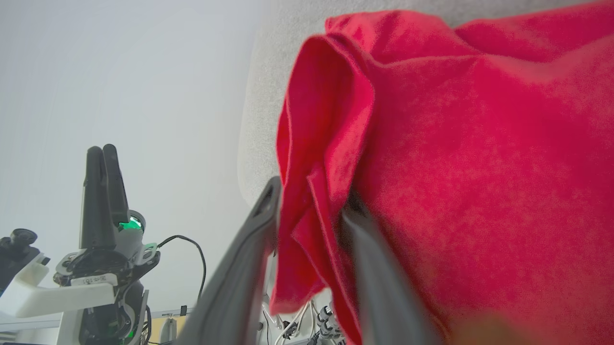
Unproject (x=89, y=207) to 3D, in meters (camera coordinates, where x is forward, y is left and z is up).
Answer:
(0.190, 0.179, -0.032)

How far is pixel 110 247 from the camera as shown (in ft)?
0.648

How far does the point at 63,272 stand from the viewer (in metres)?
0.181

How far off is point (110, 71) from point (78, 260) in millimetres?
450

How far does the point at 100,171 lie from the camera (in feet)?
0.643

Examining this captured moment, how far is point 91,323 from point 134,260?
2.74 inches

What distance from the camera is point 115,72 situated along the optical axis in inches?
18.50

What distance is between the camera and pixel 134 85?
1.595 ft

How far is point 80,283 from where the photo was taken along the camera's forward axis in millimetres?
177

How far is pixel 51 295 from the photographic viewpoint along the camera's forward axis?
0.163m

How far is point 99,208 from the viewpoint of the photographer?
0.635 feet

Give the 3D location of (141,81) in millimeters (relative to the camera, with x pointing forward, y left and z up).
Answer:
(489, 347, 187)

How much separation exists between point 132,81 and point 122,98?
0.148 ft

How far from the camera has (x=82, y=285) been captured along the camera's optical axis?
0.176 metres

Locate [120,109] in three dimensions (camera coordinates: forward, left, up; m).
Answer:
(0.498, 0.399, 0.131)
